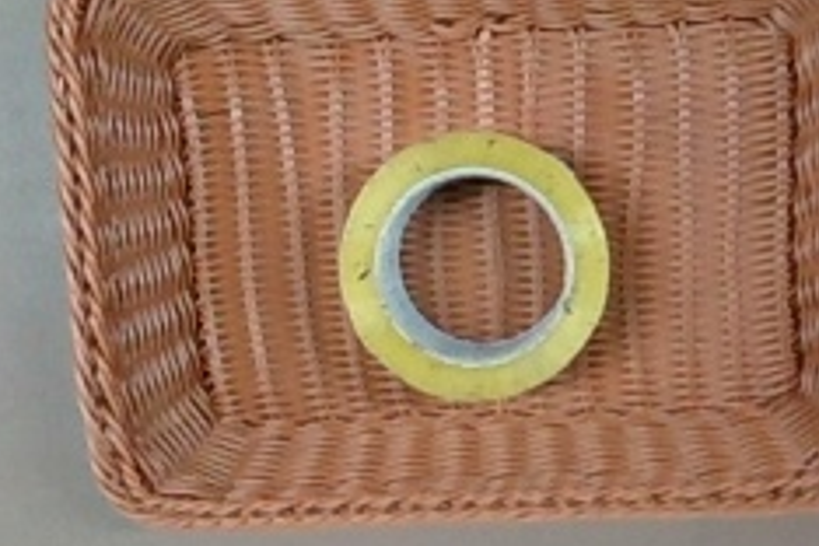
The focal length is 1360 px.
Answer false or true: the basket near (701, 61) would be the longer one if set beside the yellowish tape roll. True.
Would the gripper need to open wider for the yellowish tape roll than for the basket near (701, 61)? No.
